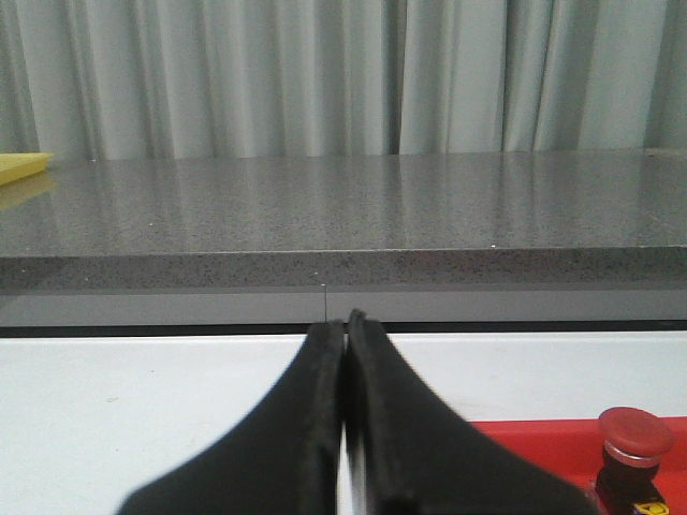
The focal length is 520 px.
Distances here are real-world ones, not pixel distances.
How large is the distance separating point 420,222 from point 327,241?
12.8cm

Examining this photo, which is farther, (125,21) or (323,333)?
(125,21)

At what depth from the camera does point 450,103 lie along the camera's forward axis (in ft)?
3.45

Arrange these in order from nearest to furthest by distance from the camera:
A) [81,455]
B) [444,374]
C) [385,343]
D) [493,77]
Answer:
[385,343] → [81,455] → [444,374] → [493,77]

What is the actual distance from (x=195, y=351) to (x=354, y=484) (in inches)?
19.50

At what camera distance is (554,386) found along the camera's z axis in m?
0.48

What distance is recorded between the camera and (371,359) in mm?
99

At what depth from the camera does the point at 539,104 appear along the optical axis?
1072 millimetres

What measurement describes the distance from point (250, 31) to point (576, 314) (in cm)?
78.3

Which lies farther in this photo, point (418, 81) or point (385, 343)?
point (418, 81)

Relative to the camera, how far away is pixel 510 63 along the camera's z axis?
104.5cm

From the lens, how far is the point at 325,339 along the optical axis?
0.11 m

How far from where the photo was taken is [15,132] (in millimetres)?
1118

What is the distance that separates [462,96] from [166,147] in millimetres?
630

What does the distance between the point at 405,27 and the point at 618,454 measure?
896 millimetres

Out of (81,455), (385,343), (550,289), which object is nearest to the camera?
(385,343)

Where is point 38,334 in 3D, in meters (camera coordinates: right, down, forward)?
(-0.347, 0.114, 0.602)

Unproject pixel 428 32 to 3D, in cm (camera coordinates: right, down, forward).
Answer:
(16.2, -38.6, 101.7)

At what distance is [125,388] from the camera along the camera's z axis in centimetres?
49.7

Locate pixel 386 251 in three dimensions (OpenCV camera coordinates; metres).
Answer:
(0.045, 0.019, 0.551)

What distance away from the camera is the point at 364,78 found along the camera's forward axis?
104.5 cm

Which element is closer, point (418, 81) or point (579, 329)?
point (579, 329)

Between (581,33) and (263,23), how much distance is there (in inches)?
24.30
